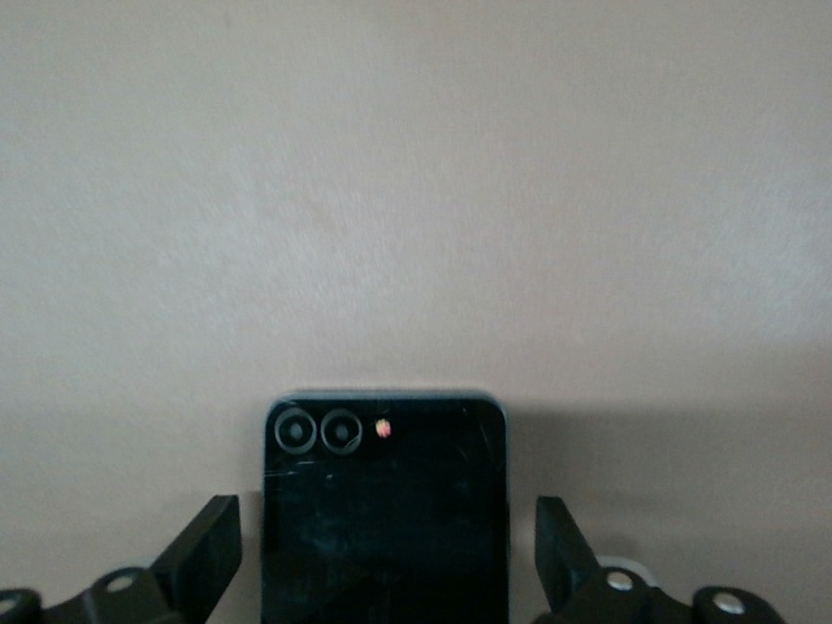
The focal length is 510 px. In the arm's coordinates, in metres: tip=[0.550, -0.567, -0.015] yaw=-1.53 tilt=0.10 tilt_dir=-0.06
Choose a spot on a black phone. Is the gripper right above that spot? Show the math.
Black phone: pixel (385, 499)
Where the gripper would land: (388, 508)
Offset right in the picture ≈ 0.000 m
Offset up in the picture ≈ 0.008 m
Picture right, in the arm's axes = (cos(yaw), sin(yaw)) = (cos(-1.53), sin(-1.53)) = (0.041, -0.999)
Picture up, in the arm's axes = (-sin(yaw), cos(yaw)) = (0.999, 0.041)
Move = offset right × picture right + offset up × picture up = 0.000 × (0.041, -0.999) + 0.008 × (0.999, 0.041) = (0.008, 0.000) m
Target = tip + move = (0.550, -0.567) + (0.008, 0.000) = (0.558, -0.567) m
Length of the move = √(0.008² + 0.000²) = 0.008 m
Lined up (within 0.02 m)? 0.008 < 0.02, so yes
